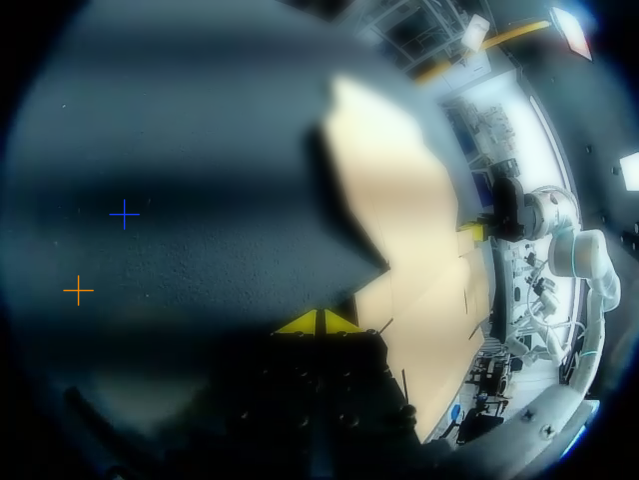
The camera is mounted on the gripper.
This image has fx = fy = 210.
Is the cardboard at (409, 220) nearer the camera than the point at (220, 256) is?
No.
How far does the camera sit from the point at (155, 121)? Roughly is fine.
69 millimeters.
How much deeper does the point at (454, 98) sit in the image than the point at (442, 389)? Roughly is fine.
2898 millimeters.
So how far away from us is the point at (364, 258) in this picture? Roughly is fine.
131 millimeters.
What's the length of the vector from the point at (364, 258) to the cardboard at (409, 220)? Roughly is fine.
72 millimeters.
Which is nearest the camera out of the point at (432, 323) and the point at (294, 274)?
The point at (294, 274).
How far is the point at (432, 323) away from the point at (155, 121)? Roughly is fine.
258 millimeters.
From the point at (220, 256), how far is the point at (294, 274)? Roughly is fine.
37 millimeters.
